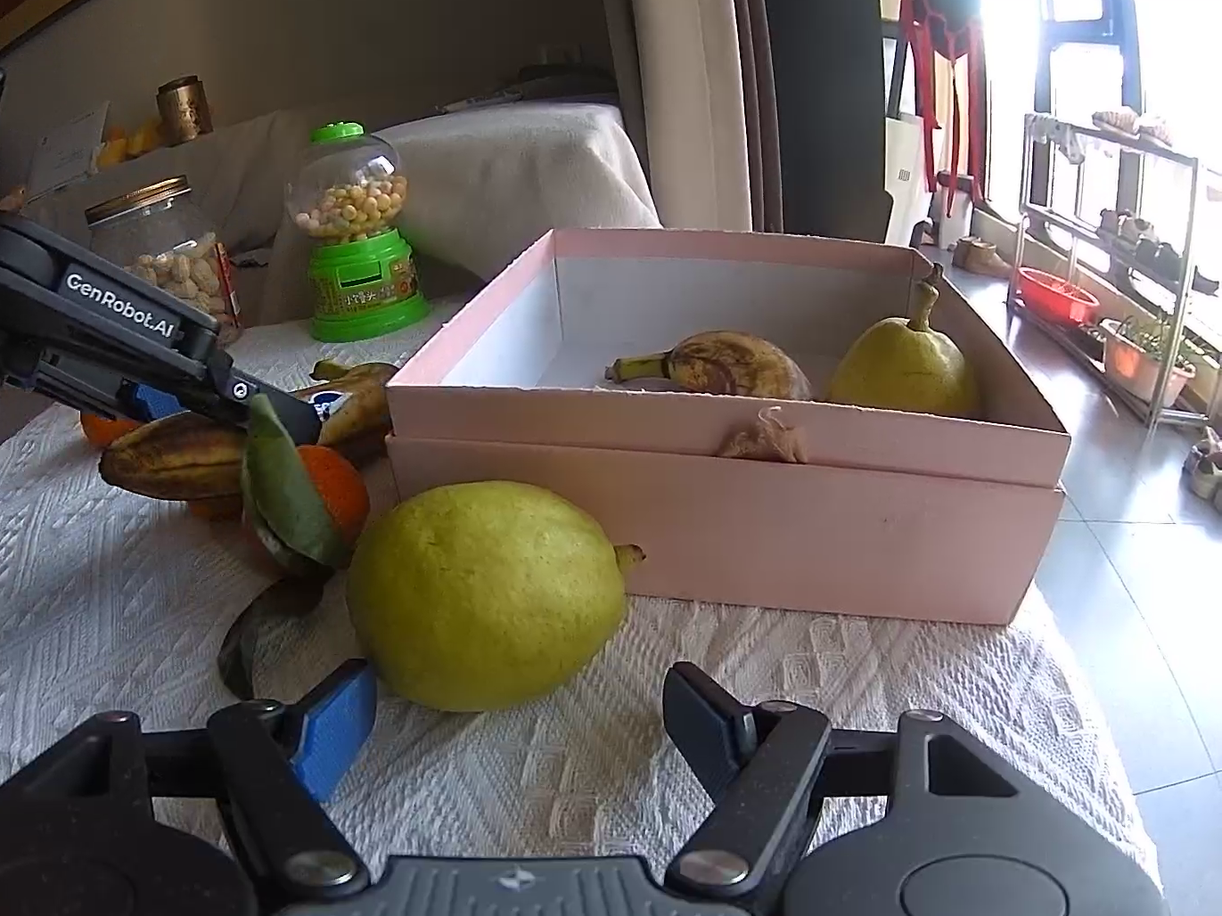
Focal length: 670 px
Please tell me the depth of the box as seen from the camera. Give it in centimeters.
That's 18 centimetres.

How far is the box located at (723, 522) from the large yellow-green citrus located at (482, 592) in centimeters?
Somewhere around 8 centimetres.

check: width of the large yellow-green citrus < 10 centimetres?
yes

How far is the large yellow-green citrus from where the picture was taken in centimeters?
About 15 centimetres.

